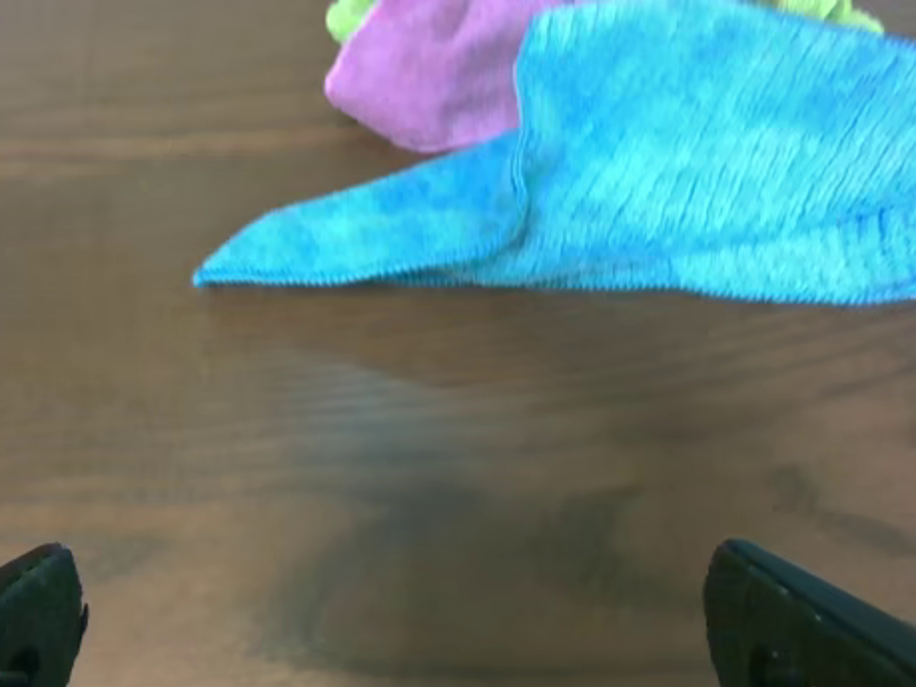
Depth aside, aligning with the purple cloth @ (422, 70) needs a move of 1.5 cm to the right and 6.7 cm up.
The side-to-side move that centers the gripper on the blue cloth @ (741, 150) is 14.6 cm to the right.
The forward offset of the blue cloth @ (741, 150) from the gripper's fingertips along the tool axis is 20.5 cm.
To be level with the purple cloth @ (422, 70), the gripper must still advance 23.8 cm.
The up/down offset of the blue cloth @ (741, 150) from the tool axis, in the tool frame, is 3.8 cm up.
